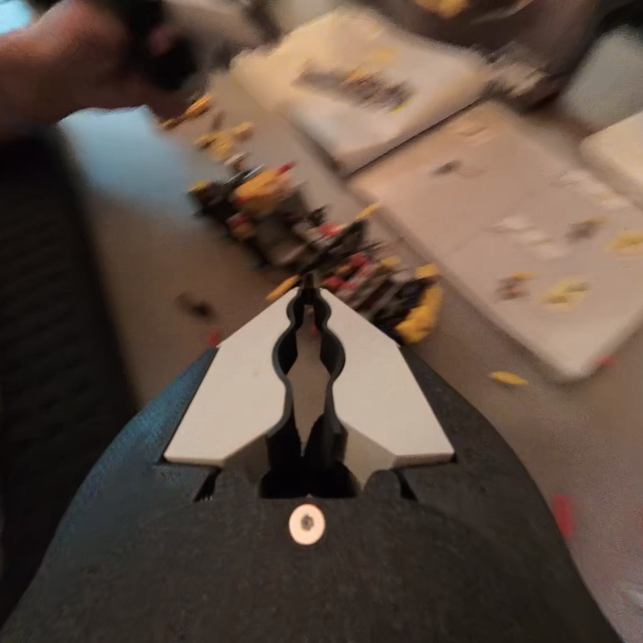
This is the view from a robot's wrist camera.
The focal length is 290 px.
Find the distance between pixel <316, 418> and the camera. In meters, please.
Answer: About 0.22 meters from the camera.
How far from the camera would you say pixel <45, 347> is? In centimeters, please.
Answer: Close to 23 centimeters.
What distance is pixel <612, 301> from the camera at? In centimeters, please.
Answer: Its depth is about 25 centimeters.
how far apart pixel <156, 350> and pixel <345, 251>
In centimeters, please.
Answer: About 18 centimeters apart.
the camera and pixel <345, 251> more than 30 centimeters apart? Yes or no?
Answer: no
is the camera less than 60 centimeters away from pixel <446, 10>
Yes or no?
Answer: yes
